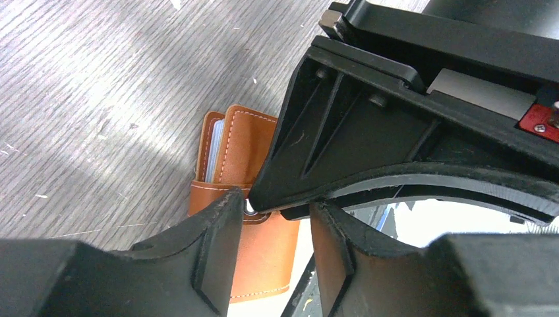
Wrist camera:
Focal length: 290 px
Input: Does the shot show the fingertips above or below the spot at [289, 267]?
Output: above
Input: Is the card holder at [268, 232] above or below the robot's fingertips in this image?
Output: below
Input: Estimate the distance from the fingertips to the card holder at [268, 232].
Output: approx 2.9 centimetres
